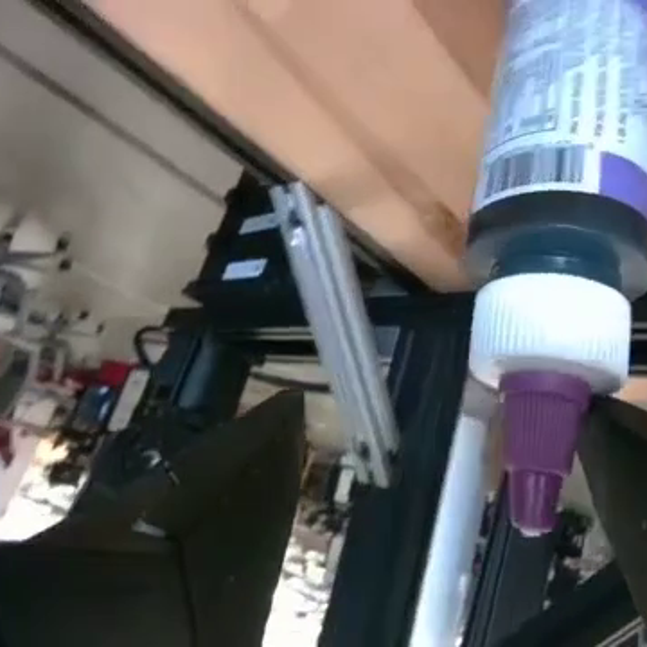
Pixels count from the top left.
The displacement from the fingertips to the white label at pixel <577, 74> in the end-effector frame is two centimetres right, six centimetres up and three centimetres forward.
Measured against the claw, the labelled bottle at pixel <561, 221> lies right.
